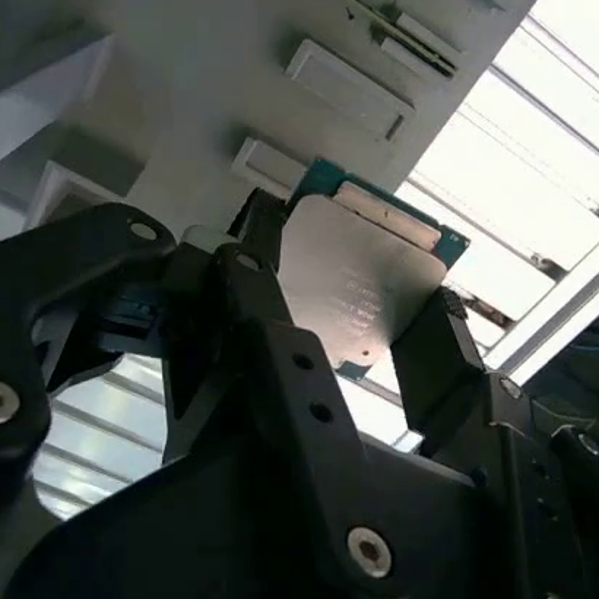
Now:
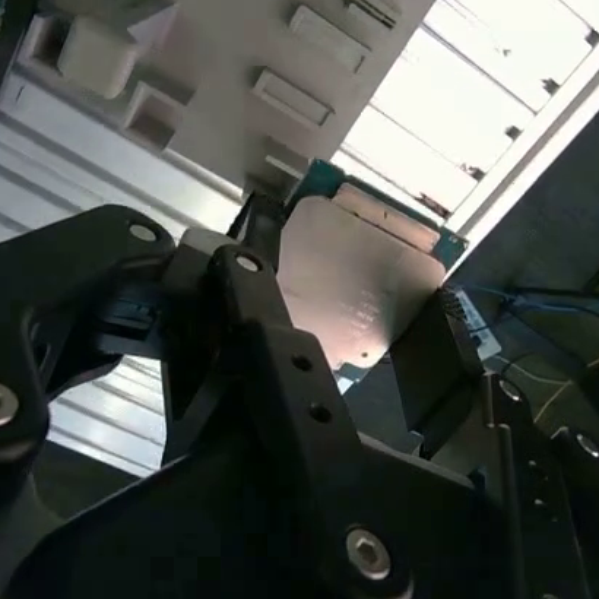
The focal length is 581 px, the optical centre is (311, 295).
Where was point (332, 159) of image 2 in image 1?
hidden
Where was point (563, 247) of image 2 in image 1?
hidden
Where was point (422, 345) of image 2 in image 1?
on the gripper
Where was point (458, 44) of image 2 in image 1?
[542, 94]
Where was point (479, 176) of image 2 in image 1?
[559, 274]
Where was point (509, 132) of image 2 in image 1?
out of view
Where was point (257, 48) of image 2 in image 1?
[238, 102]
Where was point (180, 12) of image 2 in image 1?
[116, 49]
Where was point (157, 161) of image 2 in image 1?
hidden
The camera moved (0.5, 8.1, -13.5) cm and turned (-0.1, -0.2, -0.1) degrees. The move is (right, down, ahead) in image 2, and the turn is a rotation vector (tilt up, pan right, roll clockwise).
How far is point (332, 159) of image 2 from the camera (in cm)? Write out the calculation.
Same point in image 1: hidden, so can't triangulate
Depth ~ 43.9 cm
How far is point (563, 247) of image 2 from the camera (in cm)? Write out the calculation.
Same point in image 1: hidden, so can't triangulate
Depth ~ 139.7 cm
